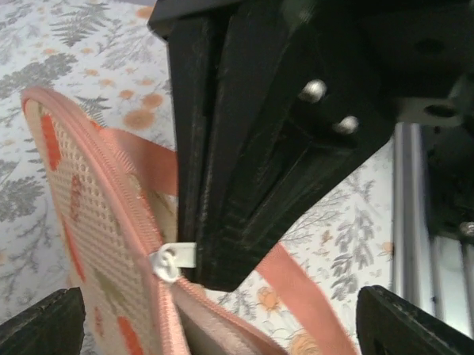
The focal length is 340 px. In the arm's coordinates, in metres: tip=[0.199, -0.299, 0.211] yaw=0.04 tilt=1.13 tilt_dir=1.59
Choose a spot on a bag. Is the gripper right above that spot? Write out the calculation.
Bag: at (162, 330)
Going straight down, the gripper lands at: (217, 316)
Offset right in the picture: about -0.015 m
Offset up in the picture: about -0.005 m
Picture right, in the arm's axes = (cos(yaw), sin(yaw)) = (cos(0.04), sin(0.04)) = (0.999, 0.040)
Picture up, in the arm's axes = (-sin(yaw), cos(yaw)) = (-0.040, 0.999)
Move = offset right * picture right + offset up * picture up = -0.015 * (0.999, 0.040) + (-0.005) * (-0.040, 0.999) = (-0.015, -0.006) m
Target = tip + move = (0.199, -0.299) + (-0.015, -0.006) = (0.184, -0.305) m
Length of the move = sqrt((-0.015)^2 + (-0.006)^2) = 0.016 m
Lined up (within 0.02 m)? 0.016 < 0.02, so yes
